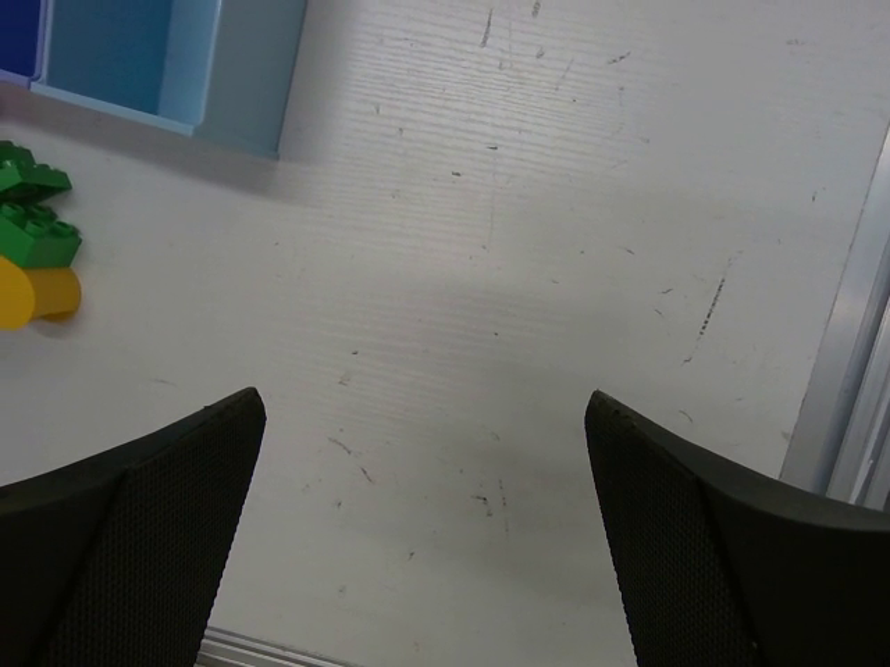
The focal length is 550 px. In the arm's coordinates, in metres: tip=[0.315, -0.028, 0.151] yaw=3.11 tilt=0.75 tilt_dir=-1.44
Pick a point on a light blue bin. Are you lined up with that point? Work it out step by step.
Light blue bin: pixel (192, 68)
Going straight down, the gripper lands at: (474, 333)
Offset right in the image ~ -0.149 m
Offset up in the image ~ 0.137 m
Image right, in the arm's axes = (cos(yaw), sin(yaw)) = (cos(3.11), sin(3.11)) = (-1.000, 0.032)
Image up, in the arm's axes = (-sin(yaw), cos(yaw)) = (-0.032, -1.000)
Move = offset right * image right + offset up * image up = -0.149 * (-1.000, 0.032) + 0.137 * (-0.032, -1.000) = (0.145, -0.142) m
Target = tip + move = (0.315, -0.028) + (0.145, -0.142) = (0.460, -0.170) m
Length of the move = sqrt(0.145**2 + (-0.142)**2) = 0.203 m
Lined up (within 0.02 m)? 0.203 >= 0.02, so no
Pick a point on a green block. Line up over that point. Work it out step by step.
Green block: pixel (35, 239)
Going straight down, the gripper lands at: (474, 333)
Offset right in the image ~ -0.230 m
Offset up in the image ~ 0.048 m
Image right, in the arm's axes = (cos(yaw), sin(yaw)) = (cos(3.11), sin(3.11)) = (-1.000, 0.032)
Image up, in the arm's axes = (-sin(yaw), cos(yaw)) = (-0.032, -1.000)
Move = offset right * image right + offset up * image up = -0.230 * (-1.000, 0.032) + 0.048 * (-0.032, -1.000) = (0.228, -0.055) m
Target = tip + move = (0.315, -0.028) + (0.228, -0.055) = (0.543, -0.083) m
Length of the move = sqrt(0.228**2 + (-0.055)**2) = 0.235 m
Already lined up (within 0.02 m)? 0.235 >= 0.02, so no
